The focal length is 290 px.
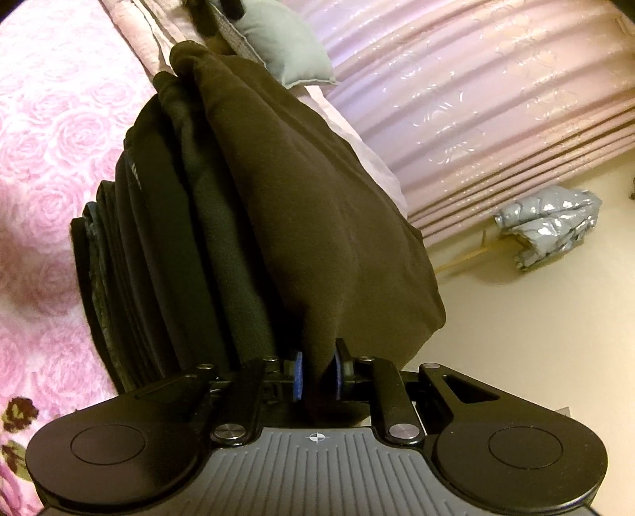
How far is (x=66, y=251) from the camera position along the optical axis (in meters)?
0.344

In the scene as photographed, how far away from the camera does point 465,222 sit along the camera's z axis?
1.667 m

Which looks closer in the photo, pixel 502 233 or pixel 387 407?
pixel 387 407

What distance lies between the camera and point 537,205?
1280mm

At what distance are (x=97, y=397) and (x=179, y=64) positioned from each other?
16.25 inches

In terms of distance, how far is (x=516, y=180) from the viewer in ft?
4.568

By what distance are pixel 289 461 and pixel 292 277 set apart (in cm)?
10.2

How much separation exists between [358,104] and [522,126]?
3.242ft

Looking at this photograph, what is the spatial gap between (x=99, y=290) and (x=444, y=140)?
1752 mm

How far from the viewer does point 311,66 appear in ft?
2.208

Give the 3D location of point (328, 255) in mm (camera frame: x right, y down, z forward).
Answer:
(7, -10, 152)

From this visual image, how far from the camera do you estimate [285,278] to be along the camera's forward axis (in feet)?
0.484

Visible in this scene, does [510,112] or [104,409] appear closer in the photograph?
[104,409]

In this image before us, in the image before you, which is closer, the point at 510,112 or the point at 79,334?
the point at 79,334

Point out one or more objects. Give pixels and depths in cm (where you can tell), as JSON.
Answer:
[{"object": "pink curtain", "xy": [476, 111], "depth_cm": 131.8}, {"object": "pink bedspread", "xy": [44, 159]}]

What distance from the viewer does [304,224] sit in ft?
0.501

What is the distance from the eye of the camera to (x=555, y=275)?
1292mm

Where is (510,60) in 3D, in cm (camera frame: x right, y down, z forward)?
(107.9, -118.2, 105.0)
